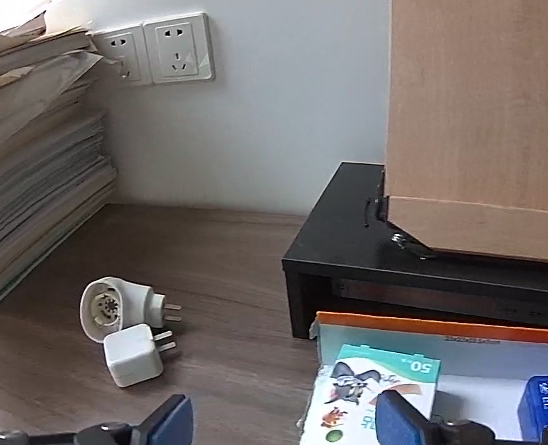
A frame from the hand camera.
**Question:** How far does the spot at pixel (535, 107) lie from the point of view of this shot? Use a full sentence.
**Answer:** The z-distance from the camera to the spot at pixel (535, 107) is 31.0 cm.

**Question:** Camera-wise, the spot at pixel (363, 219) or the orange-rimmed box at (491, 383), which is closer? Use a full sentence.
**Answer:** Between the spot at pixel (363, 219) and the orange-rimmed box at (491, 383), the one closer to the camera is the orange-rimmed box at (491, 383).

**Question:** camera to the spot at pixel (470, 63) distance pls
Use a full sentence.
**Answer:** The spot at pixel (470, 63) sits 32.6 cm from the camera.

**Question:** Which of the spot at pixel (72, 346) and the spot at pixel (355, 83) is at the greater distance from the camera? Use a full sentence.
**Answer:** For the spot at pixel (72, 346) versus the spot at pixel (355, 83), the deeper object is the spot at pixel (355, 83).

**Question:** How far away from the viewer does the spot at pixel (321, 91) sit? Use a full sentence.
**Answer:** The spot at pixel (321, 91) sits 50.2 cm from the camera.

